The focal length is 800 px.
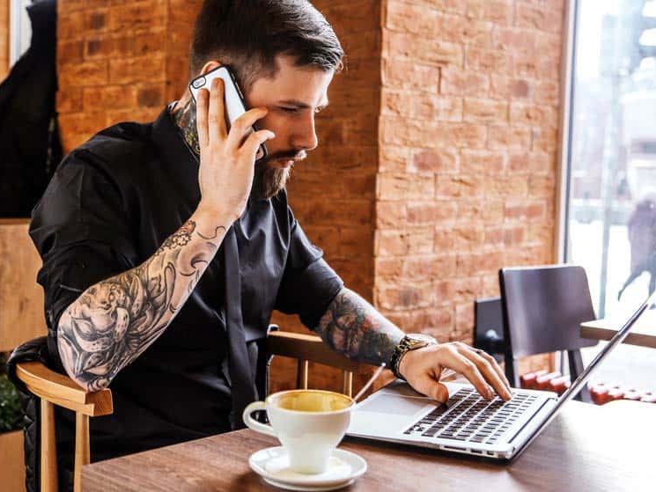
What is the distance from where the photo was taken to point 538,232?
2.93m

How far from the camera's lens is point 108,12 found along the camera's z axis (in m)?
2.75

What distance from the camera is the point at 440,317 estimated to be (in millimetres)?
2562

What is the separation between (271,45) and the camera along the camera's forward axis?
1.32 metres

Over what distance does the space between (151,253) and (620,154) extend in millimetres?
1988

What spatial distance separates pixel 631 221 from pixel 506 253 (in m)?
0.44

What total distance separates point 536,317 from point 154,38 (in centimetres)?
148

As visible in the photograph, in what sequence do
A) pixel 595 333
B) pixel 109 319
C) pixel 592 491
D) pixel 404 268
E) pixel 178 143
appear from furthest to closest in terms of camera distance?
1. pixel 404 268
2. pixel 595 333
3. pixel 178 143
4. pixel 109 319
5. pixel 592 491

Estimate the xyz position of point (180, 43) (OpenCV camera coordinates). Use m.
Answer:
(-0.47, -0.64, 2.56)

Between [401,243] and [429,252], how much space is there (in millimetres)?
138

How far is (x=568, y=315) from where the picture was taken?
2.07 meters

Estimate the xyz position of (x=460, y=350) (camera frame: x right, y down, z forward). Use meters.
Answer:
(0.20, 0.16, 1.20)

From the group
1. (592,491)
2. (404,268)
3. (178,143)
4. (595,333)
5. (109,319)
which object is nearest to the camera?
(592,491)

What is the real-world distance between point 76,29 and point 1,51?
1282 millimetres

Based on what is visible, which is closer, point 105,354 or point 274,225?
point 105,354

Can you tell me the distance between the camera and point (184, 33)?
256 cm

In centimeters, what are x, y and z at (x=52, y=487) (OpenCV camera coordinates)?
(-41, 36, 119)

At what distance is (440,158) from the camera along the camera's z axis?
2.50 metres

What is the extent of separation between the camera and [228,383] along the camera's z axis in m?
1.42

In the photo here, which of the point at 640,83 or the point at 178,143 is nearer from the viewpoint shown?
the point at 178,143

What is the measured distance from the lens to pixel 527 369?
2.93m

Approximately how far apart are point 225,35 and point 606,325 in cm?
102

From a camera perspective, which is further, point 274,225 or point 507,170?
point 507,170
